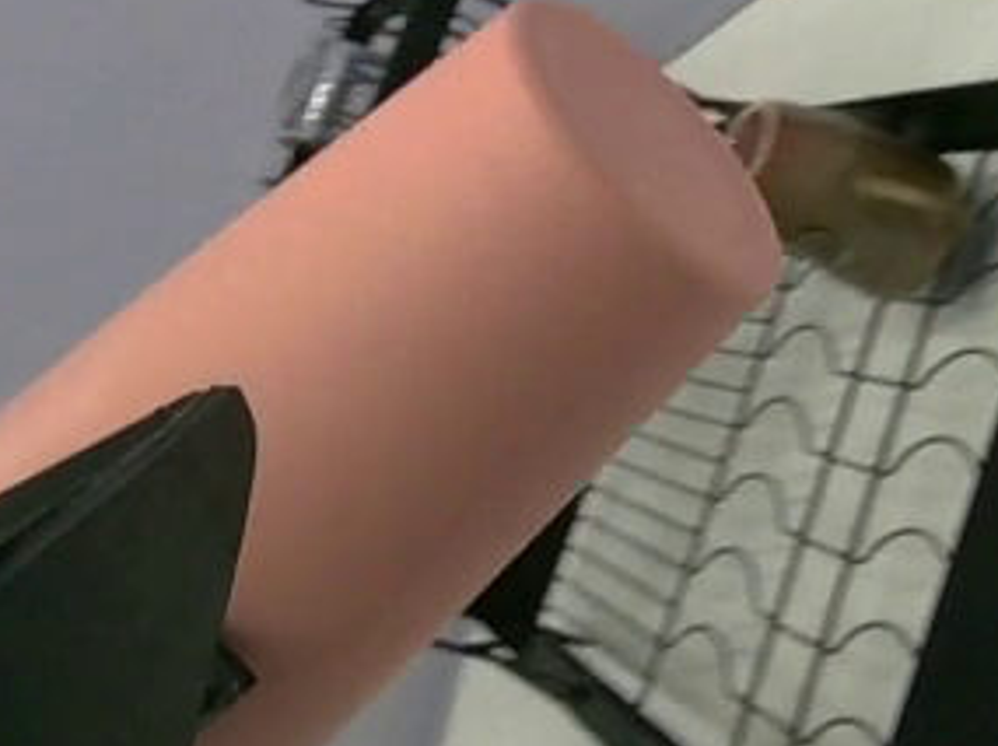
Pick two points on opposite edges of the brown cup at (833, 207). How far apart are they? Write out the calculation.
Actual size: about 5.7 cm
Opposite edges: (809, 258), (873, 129)
Apparent size = sqrt((873 - 809)^2 + (258 - 129)^2) = 144 px
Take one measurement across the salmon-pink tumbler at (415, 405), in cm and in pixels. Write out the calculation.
Actual size: about 6.8 cm
Opposite edges: (251, 211), (527, 537)
Apparent size = sqrt((527 - 251)^2 + (537 - 211)^2) = 427 px
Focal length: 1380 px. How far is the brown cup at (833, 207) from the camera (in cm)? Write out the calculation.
Distance = focal length * actual size / apparent size = 1380 * 5.7 / 144 = 54.6 cm
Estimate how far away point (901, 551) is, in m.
0.511
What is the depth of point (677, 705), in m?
0.609
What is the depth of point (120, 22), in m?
0.944
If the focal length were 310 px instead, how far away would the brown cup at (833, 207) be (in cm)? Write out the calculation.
Distance = focal length * actual size / apparent size = 310 * 5.7 / 144 = 12.3 cm
